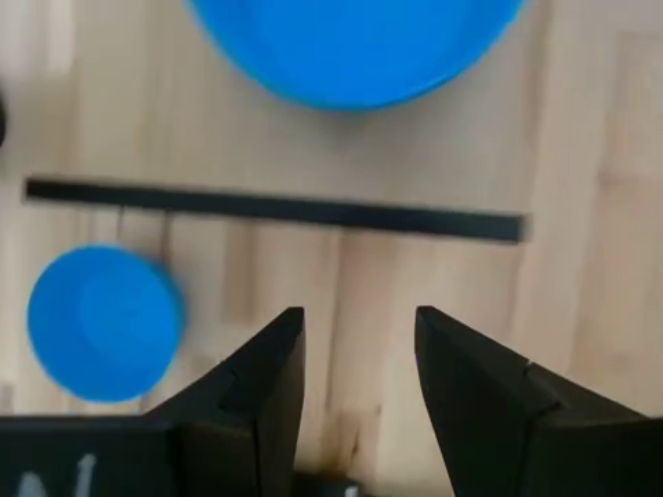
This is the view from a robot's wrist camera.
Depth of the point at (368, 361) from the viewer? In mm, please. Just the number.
354

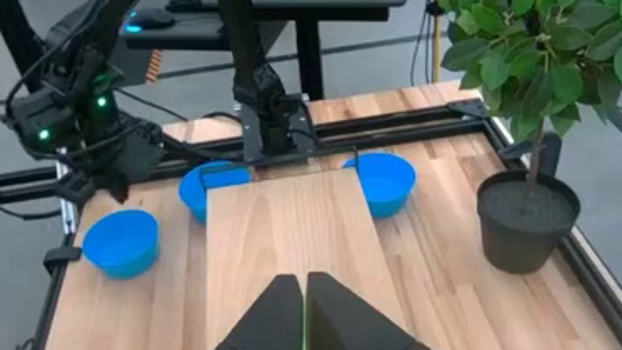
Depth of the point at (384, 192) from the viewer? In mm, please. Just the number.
841

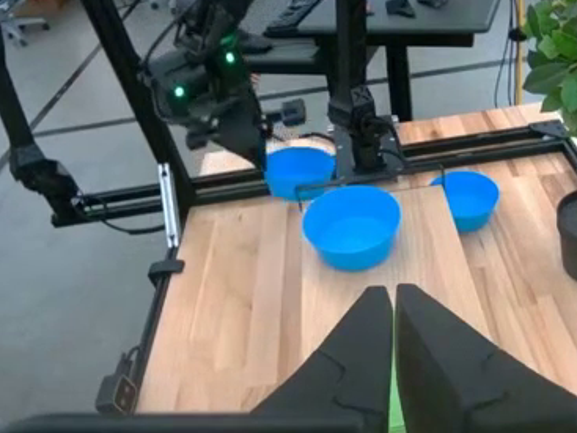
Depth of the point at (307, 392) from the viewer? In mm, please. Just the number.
61

